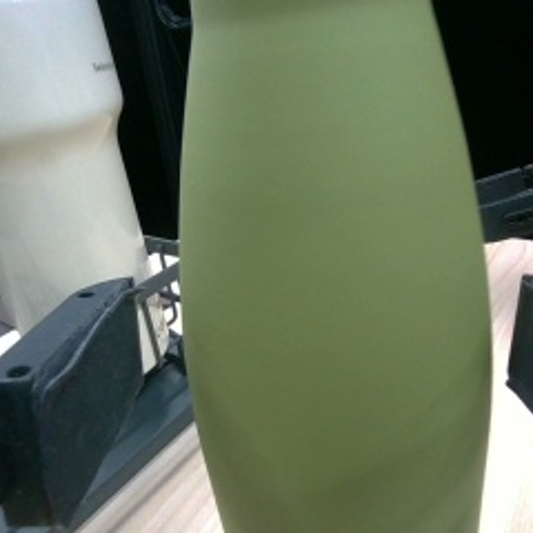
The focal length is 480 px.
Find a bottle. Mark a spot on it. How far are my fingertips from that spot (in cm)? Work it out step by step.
Where the fingertips would meet: pixel (329, 298), depth ≈ 11.4 cm
Bottle: pixel (336, 289), depth ≈ 7.7 cm
Ahead = object depth − fingertip depth = 7.7 − 11.4 = -3.7 cm
Right of the fingertips ≈ -0.2 cm
Down from the fingertips ≈ -0.4 cm
Distance = √(ahead² + right² + down²) = √((-3.7)² + (-0.2)² + (-0.4)²) = 3.7 cm
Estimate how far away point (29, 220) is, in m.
0.216
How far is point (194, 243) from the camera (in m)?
0.087
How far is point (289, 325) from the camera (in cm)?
8.0
